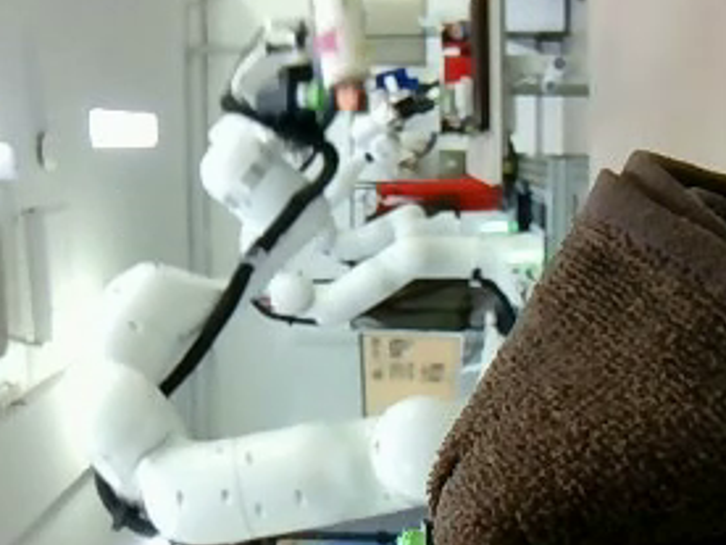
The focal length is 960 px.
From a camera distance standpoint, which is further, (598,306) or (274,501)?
(274,501)

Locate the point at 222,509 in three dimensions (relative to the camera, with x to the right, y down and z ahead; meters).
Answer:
(-0.132, 0.224, 0.884)

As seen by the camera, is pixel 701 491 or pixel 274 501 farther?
pixel 274 501

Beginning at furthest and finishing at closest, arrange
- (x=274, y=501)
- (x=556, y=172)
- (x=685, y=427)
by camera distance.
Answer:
(x=556, y=172)
(x=274, y=501)
(x=685, y=427)

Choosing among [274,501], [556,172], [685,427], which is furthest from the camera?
[556,172]

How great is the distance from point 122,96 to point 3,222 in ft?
4.929

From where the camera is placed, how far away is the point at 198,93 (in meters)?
6.032

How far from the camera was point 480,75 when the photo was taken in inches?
94.90

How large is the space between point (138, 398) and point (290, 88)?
38.1 centimetres

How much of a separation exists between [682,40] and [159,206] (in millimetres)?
4872

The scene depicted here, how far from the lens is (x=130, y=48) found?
484.7 cm

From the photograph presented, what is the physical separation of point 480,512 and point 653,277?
36 mm

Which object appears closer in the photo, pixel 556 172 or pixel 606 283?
pixel 606 283

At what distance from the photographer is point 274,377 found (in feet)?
17.716

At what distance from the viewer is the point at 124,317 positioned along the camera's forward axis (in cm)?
105.9

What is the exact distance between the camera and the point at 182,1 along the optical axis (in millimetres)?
5725

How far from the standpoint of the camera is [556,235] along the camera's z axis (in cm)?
227.2

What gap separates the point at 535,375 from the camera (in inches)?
4.73

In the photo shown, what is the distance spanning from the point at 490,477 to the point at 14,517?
11.943 feet

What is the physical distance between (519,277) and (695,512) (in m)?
2.307

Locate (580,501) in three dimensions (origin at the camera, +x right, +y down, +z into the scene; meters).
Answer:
(0.027, 0.028, 0.113)

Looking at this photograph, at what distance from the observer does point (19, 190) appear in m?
3.512

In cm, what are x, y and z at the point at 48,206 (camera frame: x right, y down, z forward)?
(-129.1, -27.9, 381.2)
